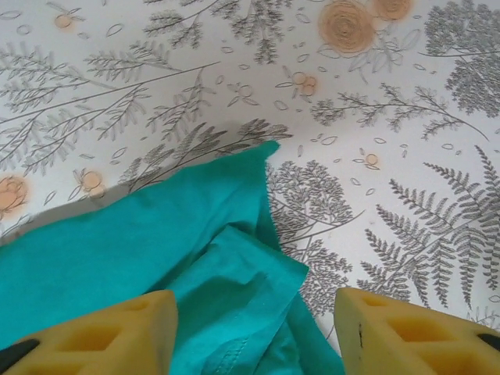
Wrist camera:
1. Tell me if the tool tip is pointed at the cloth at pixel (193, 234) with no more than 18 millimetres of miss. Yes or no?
No
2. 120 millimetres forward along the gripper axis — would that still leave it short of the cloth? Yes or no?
No
